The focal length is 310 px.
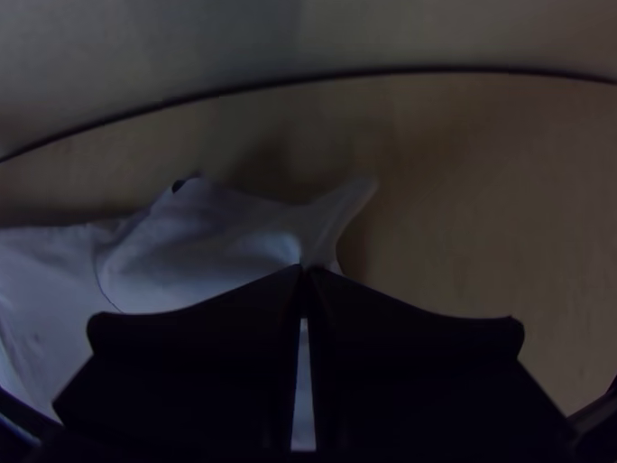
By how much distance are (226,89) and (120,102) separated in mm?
105

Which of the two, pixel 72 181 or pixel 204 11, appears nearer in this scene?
pixel 204 11

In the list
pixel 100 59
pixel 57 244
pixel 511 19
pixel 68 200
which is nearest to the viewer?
pixel 511 19

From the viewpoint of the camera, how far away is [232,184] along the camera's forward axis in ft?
0.675

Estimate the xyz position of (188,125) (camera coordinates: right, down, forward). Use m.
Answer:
(-0.093, -0.079, 0.215)

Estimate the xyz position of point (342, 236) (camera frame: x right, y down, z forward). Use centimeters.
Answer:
(2.1, 0.3, 19.3)

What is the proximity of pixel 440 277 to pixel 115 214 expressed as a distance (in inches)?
9.73

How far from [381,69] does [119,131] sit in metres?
0.228

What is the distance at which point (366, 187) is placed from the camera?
185mm

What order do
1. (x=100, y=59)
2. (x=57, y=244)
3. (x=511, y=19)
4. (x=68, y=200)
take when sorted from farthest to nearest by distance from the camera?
(x=68, y=200) → (x=57, y=244) → (x=100, y=59) → (x=511, y=19)

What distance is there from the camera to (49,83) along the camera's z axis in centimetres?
17.6

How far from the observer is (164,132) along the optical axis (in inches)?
8.59

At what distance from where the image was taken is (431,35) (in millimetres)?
168

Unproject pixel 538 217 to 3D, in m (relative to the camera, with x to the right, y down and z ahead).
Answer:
(0.161, -0.004, 0.173)

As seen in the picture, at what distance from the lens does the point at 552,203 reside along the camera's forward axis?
17.2 centimetres

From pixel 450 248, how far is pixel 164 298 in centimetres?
17.7

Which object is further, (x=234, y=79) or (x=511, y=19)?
(x=234, y=79)

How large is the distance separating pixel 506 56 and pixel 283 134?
0.616ft

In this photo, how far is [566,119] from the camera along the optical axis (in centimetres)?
17.1

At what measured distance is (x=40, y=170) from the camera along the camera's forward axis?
24.4cm

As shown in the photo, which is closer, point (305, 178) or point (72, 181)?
point (305, 178)

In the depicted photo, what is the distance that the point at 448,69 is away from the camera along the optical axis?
0.201 metres

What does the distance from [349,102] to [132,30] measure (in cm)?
15.9
